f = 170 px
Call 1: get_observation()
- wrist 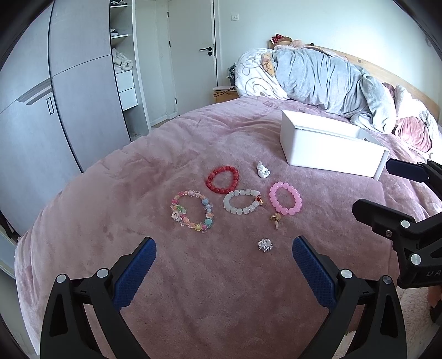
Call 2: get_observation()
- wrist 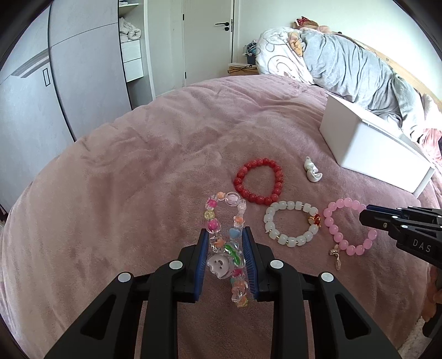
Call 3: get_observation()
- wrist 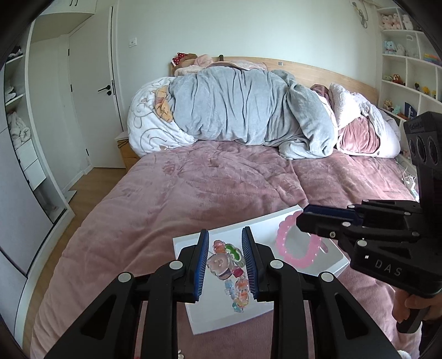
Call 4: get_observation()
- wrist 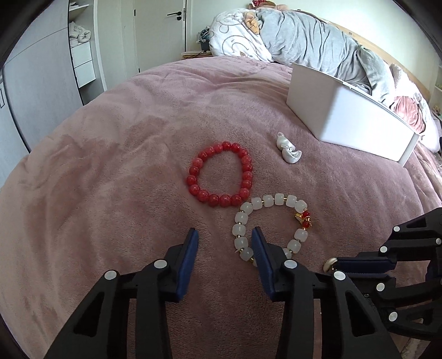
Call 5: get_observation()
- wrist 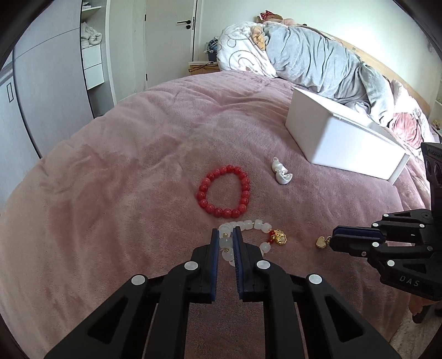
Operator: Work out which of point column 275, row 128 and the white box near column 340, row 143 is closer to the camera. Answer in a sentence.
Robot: Weighing point column 275, row 128 against the white box near column 340, row 143 for camera distance, the nearer is the white box near column 340, row 143.
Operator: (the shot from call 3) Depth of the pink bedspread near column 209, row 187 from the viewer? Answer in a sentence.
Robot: The distance between the lens and the pink bedspread near column 209, row 187 is 0.580 meters.
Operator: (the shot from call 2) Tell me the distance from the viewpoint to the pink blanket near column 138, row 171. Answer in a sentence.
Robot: The estimated depth of the pink blanket near column 138, row 171 from the camera is 0.196 meters.
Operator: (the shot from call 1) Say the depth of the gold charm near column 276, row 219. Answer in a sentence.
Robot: The gold charm near column 276, row 219 has a depth from the camera of 0.261 meters.
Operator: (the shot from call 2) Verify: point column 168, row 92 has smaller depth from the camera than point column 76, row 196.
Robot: No
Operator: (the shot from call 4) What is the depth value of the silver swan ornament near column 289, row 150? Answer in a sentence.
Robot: Along the camera's viewing axis, the silver swan ornament near column 289, row 150 is 0.179 meters out.
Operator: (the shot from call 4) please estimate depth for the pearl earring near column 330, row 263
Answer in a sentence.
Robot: From where the picture was taken, the pearl earring near column 330, row 263 is about 0.106 meters away.
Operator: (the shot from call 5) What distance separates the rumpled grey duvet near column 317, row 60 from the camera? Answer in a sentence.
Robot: The estimated depth of the rumpled grey duvet near column 317, row 60 from the camera is 0.607 meters.
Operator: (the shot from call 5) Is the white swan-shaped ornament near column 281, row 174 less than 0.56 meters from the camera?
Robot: Yes
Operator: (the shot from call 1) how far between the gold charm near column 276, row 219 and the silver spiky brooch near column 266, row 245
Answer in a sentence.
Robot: Going straight from the gold charm near column 276, row 219 to the silver spiky brooch near column 266, row 245 covers 0.054 meters.
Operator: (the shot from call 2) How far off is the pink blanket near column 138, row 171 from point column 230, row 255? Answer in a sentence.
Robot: The distance from point column 230, row 255 to the pink blanket near column 138, row 171 is 0.157 meters.
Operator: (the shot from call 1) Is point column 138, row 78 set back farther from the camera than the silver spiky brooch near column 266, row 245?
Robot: Yes
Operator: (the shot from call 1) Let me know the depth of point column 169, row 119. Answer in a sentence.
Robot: The camera is separated from point column 169, row 119 by 2.353 meters.
